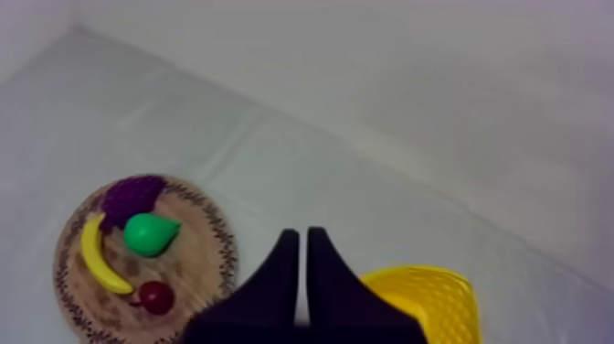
The distance from the camera to the yellow basket at column 430, row 292 is 18.0 inches.
As the crow flies, the yellow basket at column 430, row 292 to the spot at column 447, row 244 is 4.4 inches.
Taking depth into account, the spot at column 449, row 38 and the spot at column 240, row 208 are 15.5 inches apart.
From where the picture was taken, the spot at column 493, row 233 is about 22.2 inches away.
Seen from the camera, the spot at column 240, row 208 lies further off than the spot at column 449, row 38 by about 4.3 inches.
The real-world distance between the spot at column 79, row 28 and the spot at column 493, row 233 is approximately 43.9 inches.
Taking depth into account, the spot at column 401, row 145 and the spot at column 377, row 281 are 9.6 inches apart.
From the lens, the spot at column 377, row 281 is about 16.7 inches away.
